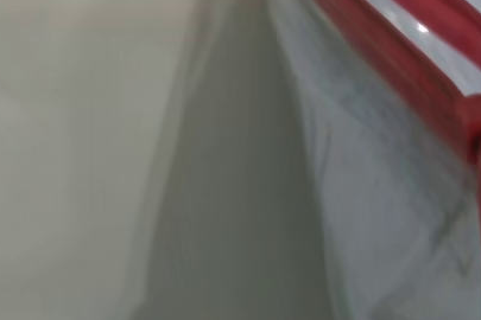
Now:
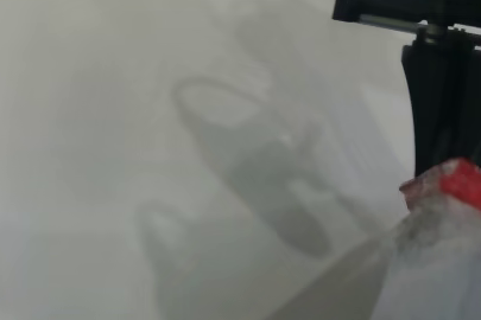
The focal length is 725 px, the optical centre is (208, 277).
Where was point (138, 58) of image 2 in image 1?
out of view
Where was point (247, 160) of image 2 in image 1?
out of view
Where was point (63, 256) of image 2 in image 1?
[97, 17]
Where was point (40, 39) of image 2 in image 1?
out of view
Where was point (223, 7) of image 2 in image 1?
out of view
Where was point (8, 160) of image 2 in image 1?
out of view
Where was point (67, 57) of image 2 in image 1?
out of view
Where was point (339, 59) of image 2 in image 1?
out of view
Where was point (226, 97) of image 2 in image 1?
out of view
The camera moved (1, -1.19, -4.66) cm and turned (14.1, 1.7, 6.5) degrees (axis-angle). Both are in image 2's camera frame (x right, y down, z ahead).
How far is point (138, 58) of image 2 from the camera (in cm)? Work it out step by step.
Same point in image 1: out of view, so can't triangulate
Estimated depth ≈ 41.2 cm
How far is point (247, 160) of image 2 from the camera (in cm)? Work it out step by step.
Same point in image 1: out of view, so can't triangulate
Estimated depth ≈ 39.4 cm
